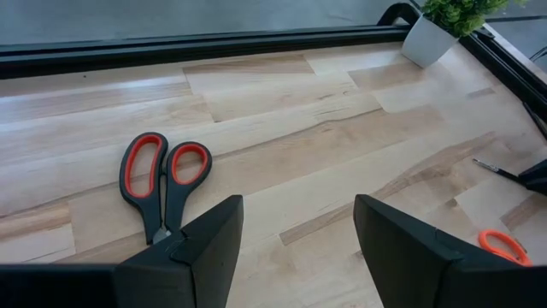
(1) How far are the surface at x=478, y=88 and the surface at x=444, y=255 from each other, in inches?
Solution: 22.3 in
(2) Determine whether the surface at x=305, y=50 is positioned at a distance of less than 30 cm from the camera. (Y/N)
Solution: N
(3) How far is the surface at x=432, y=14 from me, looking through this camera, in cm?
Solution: 41.9 cm
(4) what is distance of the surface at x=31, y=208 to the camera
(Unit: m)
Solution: 0.205 m
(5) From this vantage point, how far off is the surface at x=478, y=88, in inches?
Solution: 19.6 in
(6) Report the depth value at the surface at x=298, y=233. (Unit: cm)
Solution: 25.4 cm
